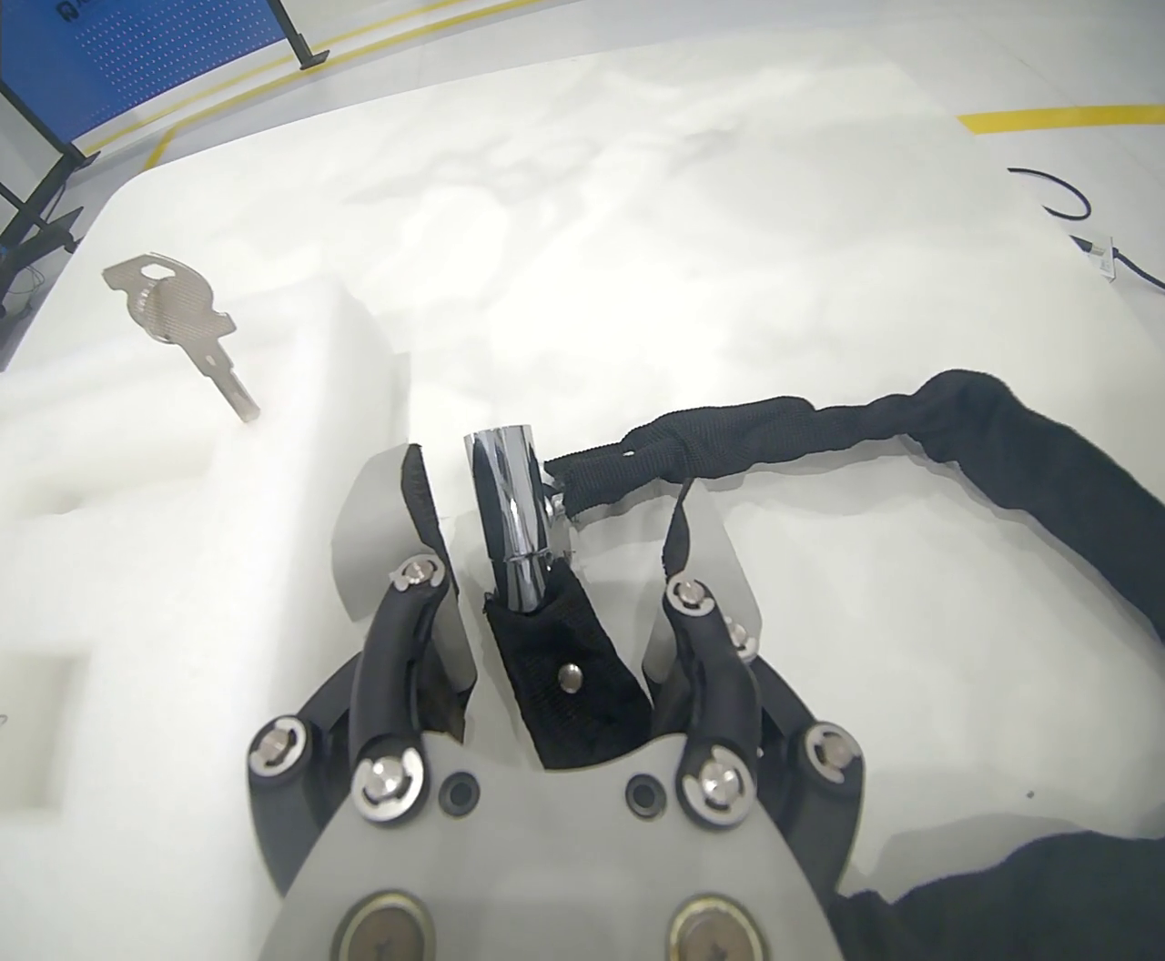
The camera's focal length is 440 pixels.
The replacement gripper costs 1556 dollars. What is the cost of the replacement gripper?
The replacement gripper costs 1556 dollars.
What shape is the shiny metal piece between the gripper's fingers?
A cylinder.
Measure the width of the chrome cylinder seen at (509, 510) from the image. Answer in a sentence.
I'd say 1.7 cm.
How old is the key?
Can't tell from the photo.
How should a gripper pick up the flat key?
Pinch it gently by the edges of its wide head and lift it straight up.
